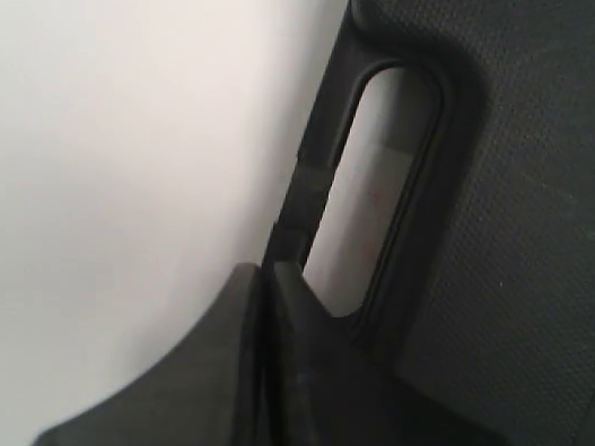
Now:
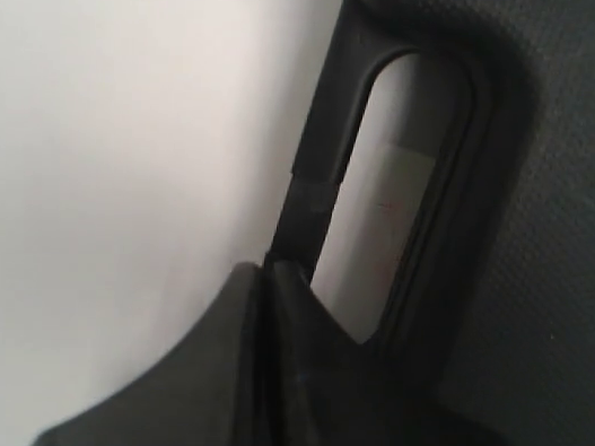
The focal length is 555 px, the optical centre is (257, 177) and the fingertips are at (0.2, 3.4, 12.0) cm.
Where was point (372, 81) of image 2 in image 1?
[362, 88]
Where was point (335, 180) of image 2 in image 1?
[331, 167]
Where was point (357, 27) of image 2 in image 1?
[352, 43]
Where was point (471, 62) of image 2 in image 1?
[438, 72]
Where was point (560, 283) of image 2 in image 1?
[507, 241]
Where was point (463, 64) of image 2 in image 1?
[433, 74]
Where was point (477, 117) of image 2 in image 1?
[442, 114]
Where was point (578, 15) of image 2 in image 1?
[517, 35]
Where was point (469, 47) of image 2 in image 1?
[436, 60]
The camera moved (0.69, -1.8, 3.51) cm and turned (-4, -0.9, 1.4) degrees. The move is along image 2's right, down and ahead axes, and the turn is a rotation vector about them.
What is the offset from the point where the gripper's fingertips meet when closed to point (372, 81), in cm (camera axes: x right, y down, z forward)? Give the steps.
Match in image 1: (362, 88)
Lens distortion: small
Without the rotation = (362, 88) rotated by (4, 0.9, -1.4) degrees = (370, 45)
Parallax in y = 45 - 81 = -36 px
Pixels from centre = 45 - 177 = -132 px
Depth = (focal length * move down - pixels from centre * move ahead) / parallax = (555 * (-1.8) - (-132) * 3.51) / (-36) = (-999 - (-463.32)) / (-36) = -535.68 / (-36) = 14.9 cm
Right of the camera = (x - centre x) * depth / focal length = (372 - 257) * 14.9 / 555 = 3.1 cm
Down from the camera = (y - centre y) * depth / focal length = (81 - 177) * 14.9 / 555 = -2.6 cm
From the fingertips = (right, down, depth) - fingertips = (3.1, -2.6, 14.9) - (0.2, 3.4, 12.0) = (2.9, -6.0, 2.9) cm
Would the fingertips close on that exact spot? no
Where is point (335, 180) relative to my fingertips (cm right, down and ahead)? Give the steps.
Match in image 1: (331, 167)
Lens distortion: small
Without the rotation = (331, 167) rotated by (4, 0.9, -1.4) degrees = (339, 126)
Parallax in y = 126 - 180 = -54 px
Pixels from centre = 126 - 177 = -51 px
Depth = (focal length * move down - pixels from centre * move ahead) / parallax = (555 * (-1.8) - (-51) * 3.51) / (-54) = (-999 - (-179.01)) / (-54) = -819.99 / (-54) = 15.2 cm
Right of the camera = (x - centre x) * depth / focal length = (335 - 257) * 15.2 / 555 = 2.1 cm
Down from the camera = (y - centre y) * depth / focal length = (180 - 177) * 15.2 / 555 = 0.1 cm
From the fingertips = (right, down, depth) - fingertips = (2.1, 0.1, 15.2) - (0.2, 3.4, 12.0) = (1.9, -3.3, 3.2) cm
Would the fingertips close on that exact spot? no
